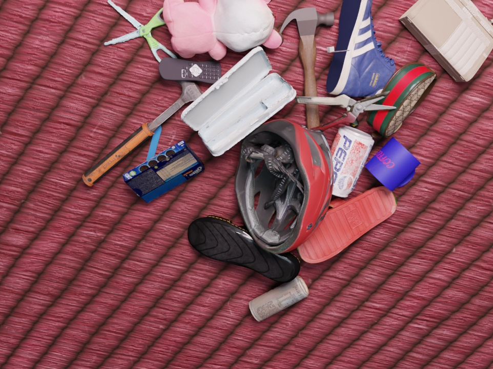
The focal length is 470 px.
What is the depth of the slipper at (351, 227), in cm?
104.1
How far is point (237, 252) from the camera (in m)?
1.009
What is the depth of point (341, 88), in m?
0.965
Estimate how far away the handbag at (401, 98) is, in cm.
92.9
